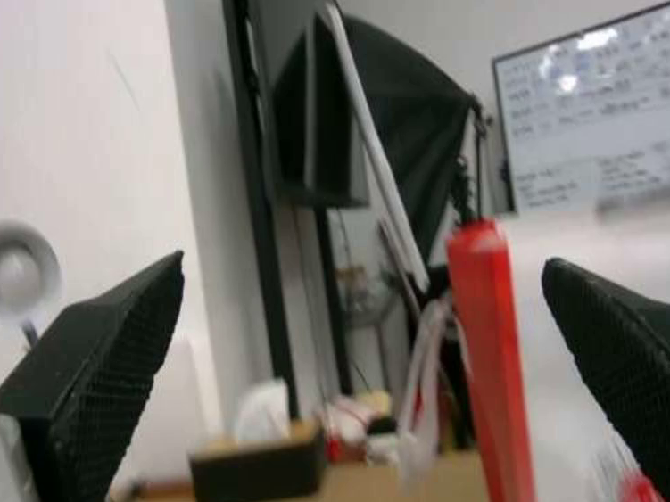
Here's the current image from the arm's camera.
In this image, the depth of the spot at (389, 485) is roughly 740 mm.
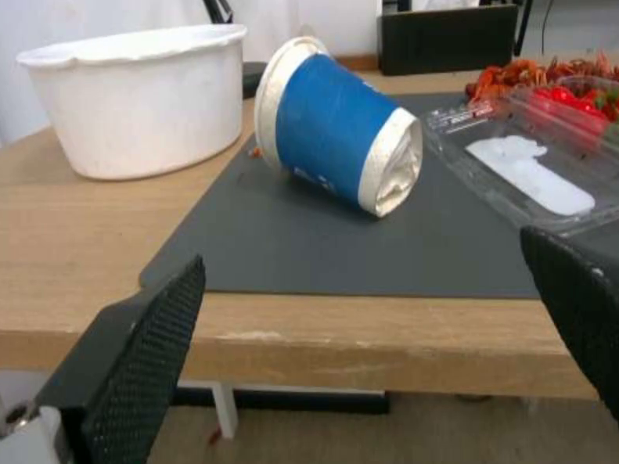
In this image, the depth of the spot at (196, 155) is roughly 391 mm.
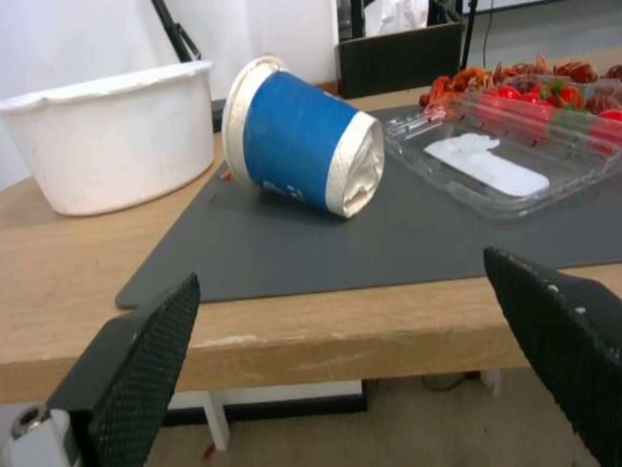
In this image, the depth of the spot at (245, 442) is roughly 1025 mm.
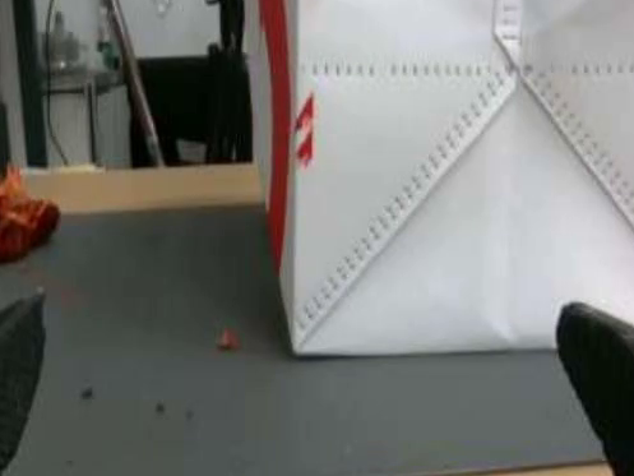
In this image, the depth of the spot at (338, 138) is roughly 270 mm.
